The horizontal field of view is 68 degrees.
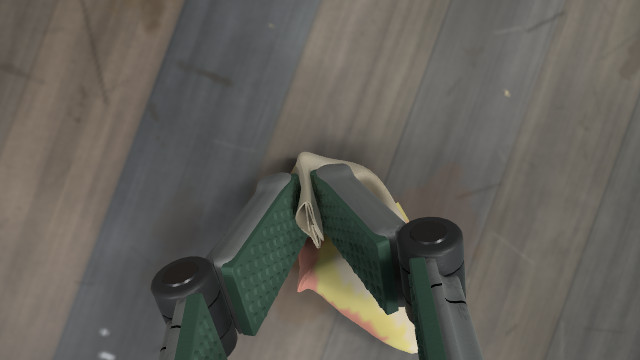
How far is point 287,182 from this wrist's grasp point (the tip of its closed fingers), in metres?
0.013

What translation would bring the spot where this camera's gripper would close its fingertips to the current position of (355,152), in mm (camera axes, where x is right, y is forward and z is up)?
(17, 24, 21)

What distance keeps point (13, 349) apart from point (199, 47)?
126 millimetres

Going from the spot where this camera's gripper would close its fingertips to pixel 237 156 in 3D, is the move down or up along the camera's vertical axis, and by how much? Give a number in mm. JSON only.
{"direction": "up", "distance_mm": 20}

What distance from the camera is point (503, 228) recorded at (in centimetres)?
19.1

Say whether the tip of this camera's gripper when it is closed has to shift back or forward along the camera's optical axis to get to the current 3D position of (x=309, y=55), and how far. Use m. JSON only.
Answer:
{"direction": "forward", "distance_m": 0.020}

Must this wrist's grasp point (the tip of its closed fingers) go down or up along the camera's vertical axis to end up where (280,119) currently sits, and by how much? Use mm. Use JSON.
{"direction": "up", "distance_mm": 34}

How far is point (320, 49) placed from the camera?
17.8 cm

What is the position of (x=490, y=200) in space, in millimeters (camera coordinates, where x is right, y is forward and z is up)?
(69, 190, -8)

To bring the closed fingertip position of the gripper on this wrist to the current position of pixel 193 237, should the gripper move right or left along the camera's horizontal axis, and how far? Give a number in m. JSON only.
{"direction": "left", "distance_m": 0.044}

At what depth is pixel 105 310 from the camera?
0.561ft

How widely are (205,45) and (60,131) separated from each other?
5.9 centimetres

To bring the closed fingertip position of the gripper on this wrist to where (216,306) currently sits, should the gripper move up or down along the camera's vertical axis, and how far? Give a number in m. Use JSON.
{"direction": "down", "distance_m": 0.021}

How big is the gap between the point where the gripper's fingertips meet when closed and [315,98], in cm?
4.6

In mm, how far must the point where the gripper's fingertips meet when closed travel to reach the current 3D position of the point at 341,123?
41

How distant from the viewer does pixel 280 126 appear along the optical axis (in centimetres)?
17.7

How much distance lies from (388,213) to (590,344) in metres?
0.134

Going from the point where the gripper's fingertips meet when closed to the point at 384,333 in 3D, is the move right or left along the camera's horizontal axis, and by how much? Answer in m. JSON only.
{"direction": "right", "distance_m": 0.026}

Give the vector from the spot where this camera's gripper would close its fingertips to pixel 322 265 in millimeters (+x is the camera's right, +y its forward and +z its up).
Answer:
(4, 6, -19)

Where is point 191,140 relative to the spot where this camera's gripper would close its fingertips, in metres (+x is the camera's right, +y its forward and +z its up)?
(-0.044, 0.015, 0.025)
